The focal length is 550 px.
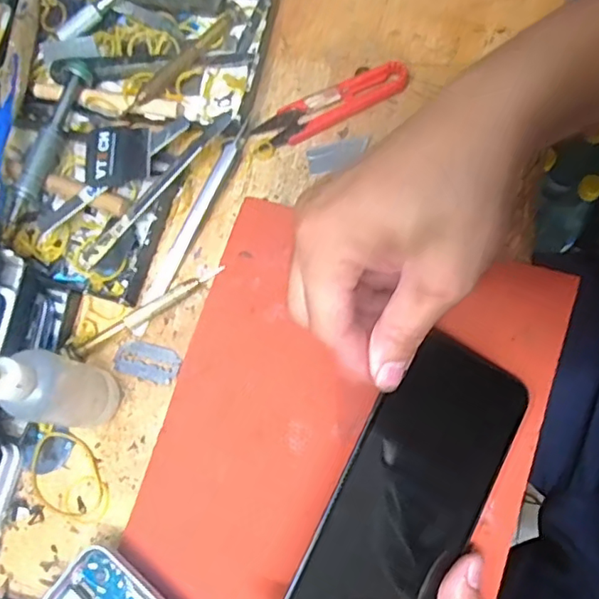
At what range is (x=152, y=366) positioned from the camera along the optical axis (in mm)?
333

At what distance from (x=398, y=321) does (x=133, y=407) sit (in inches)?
7.04

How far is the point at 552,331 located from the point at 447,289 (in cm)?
10.8

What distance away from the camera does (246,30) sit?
15.07 inches

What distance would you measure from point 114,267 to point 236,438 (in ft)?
0.434

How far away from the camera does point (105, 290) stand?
34.7 cm

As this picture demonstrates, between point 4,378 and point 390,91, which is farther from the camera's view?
point 390,91

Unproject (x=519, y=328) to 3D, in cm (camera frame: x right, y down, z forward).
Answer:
(12.1, 1.6, 29.4)

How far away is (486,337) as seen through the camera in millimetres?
297

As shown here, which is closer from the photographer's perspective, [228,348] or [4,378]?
[4,378]

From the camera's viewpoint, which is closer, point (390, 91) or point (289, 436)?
point (289, 436)

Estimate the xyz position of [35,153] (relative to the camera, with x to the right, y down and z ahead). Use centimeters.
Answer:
(-16.0, -8.6, 35.3)

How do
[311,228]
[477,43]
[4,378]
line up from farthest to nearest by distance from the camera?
[477,43] > [4,378] > [311,228]

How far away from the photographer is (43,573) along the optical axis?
1.016 ft

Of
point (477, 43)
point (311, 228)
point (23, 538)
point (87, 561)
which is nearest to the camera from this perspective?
point (311, 228)

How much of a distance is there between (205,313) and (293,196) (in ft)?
0.300

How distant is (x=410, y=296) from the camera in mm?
233

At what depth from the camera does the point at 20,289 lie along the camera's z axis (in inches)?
13.45

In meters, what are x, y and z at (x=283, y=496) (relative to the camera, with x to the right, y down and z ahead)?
(-0.009, 0.111, 0.295)

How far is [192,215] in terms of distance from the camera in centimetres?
35.7

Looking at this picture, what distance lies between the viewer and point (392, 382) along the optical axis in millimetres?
254

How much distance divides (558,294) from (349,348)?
0.132 meters

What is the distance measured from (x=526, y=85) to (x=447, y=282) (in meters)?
0.079
